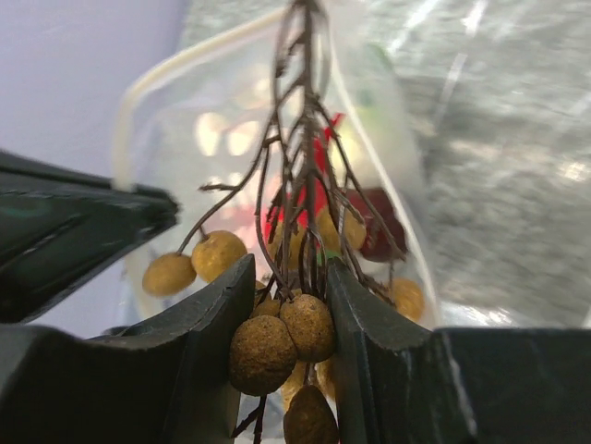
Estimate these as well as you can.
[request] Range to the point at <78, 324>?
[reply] 73.7 centimeters
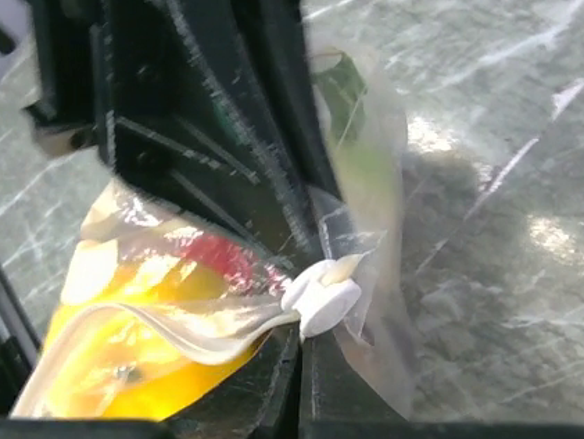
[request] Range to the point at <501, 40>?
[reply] 32.5 centimeters
